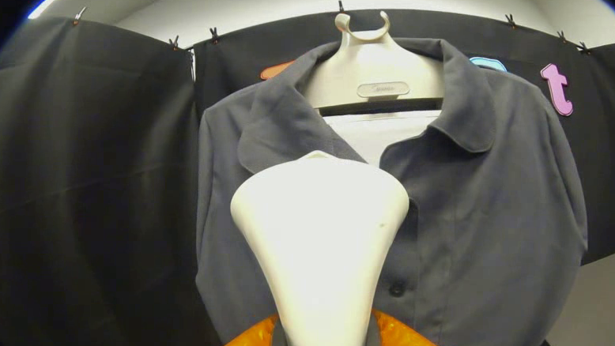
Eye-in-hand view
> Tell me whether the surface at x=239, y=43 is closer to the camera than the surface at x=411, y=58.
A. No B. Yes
A.
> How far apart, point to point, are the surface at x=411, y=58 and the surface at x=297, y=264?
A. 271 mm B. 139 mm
A.
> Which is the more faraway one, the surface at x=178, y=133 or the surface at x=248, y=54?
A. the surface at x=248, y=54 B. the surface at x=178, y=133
A.
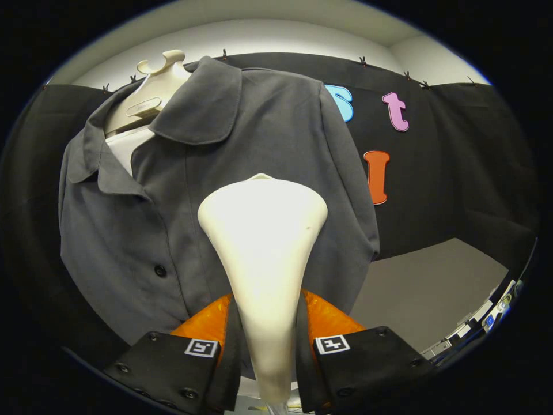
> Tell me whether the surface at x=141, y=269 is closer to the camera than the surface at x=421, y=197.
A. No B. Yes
B.
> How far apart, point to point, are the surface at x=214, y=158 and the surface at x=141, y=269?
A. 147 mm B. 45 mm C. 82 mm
A.
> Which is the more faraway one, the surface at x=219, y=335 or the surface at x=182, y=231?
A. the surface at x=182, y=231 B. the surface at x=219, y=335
A.
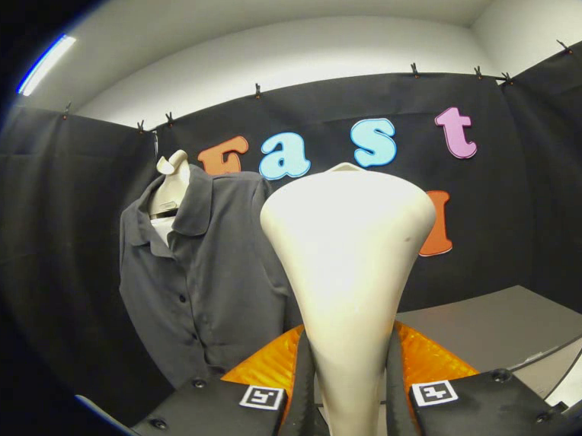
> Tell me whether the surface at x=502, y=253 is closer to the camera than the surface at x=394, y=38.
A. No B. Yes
B.
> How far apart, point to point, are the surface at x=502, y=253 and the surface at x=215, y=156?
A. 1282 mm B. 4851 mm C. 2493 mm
A.
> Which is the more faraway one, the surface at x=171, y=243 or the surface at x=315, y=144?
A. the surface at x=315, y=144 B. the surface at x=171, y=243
A.
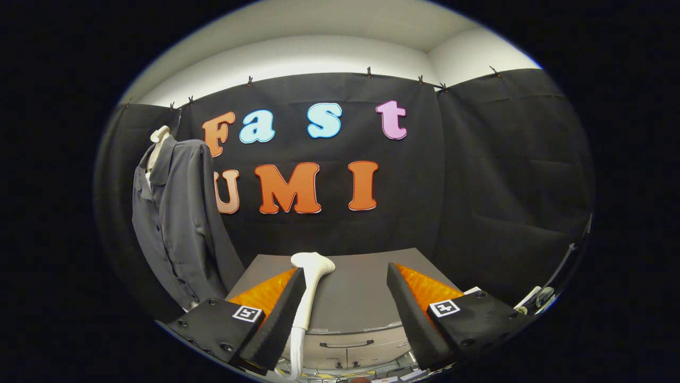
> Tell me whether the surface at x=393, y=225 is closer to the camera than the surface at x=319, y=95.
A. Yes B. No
B.
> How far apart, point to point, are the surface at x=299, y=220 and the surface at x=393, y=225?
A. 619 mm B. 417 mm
A.
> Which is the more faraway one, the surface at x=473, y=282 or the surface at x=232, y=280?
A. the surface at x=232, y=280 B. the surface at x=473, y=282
B.
